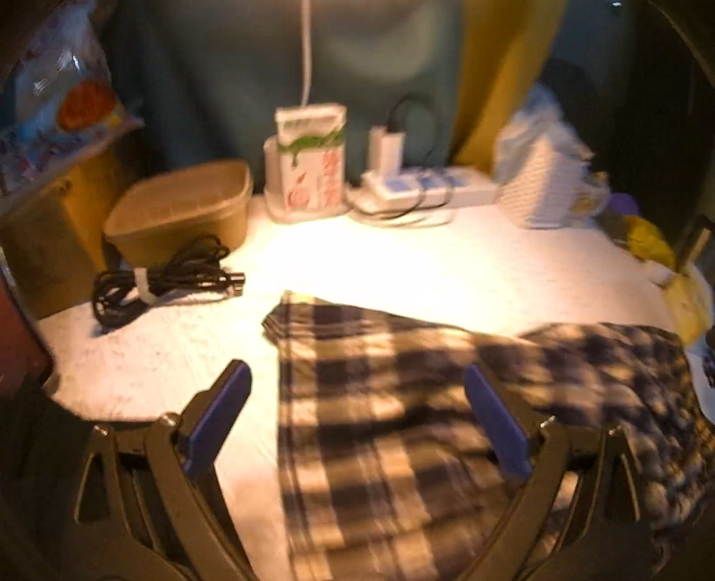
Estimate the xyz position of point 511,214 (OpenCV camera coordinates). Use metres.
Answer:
(0.210, -0.101, 0.317)

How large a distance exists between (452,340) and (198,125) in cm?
36.2

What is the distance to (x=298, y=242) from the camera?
0.884 feet

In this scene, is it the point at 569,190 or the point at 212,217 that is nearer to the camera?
the point at 212,217

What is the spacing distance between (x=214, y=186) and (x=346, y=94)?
0.579 ft

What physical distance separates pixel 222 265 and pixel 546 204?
0.40 metres

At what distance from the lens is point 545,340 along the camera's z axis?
0.581ft

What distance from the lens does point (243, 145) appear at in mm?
287

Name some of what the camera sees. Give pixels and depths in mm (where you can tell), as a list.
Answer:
- coiled black cable (166, 282)
- carton (309, 161): 255 mm
- white textured table cover (402, 273): 248 mm
- power strip (425, 188): 311 mm
- brown tub (179, 210): 214 mm

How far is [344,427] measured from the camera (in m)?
0.14

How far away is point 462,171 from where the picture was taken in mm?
358

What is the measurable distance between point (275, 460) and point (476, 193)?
1.226 feet

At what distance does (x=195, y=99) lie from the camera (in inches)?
8.81

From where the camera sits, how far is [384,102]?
0.26 metres

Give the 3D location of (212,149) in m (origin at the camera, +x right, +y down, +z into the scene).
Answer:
(-0.186, -0.181, 0.286)

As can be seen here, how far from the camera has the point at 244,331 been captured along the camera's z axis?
196 mm

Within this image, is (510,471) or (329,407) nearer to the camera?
(510,471)

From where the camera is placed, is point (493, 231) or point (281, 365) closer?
point (281, 365)
